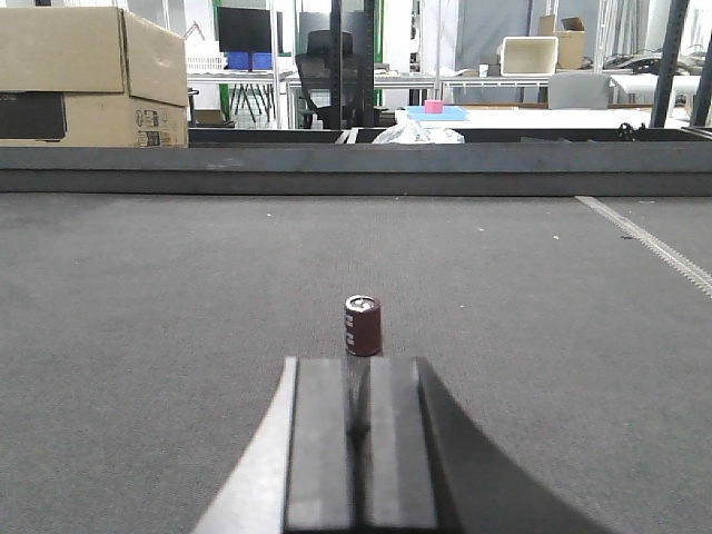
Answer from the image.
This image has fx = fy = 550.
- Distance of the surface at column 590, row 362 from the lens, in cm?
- 43.1 cm.
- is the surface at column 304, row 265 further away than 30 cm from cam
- Yep.
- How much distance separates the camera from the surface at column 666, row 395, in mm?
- 389 mm.
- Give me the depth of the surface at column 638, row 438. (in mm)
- 346 mm.
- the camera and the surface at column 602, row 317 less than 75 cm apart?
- Yep.
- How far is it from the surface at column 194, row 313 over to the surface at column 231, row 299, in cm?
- 4.0 cm.
